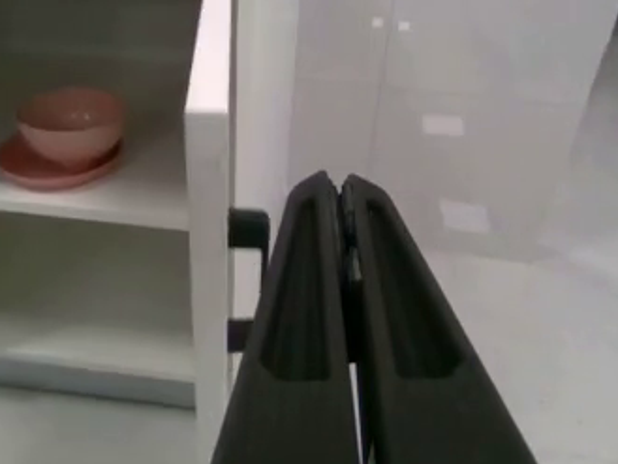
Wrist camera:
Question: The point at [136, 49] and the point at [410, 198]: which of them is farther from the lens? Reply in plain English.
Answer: My answer is the point at [410, 198].

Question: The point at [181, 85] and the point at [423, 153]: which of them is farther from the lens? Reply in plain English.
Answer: My answer is the point at [423, 153].

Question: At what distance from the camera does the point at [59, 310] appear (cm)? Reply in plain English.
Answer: The depth is 95.3 cm.

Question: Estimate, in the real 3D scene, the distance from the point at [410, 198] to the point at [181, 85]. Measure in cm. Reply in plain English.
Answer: Roughly 60.7 cm.

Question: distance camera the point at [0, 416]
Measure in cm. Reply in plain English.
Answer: Close to 94.2 cm.

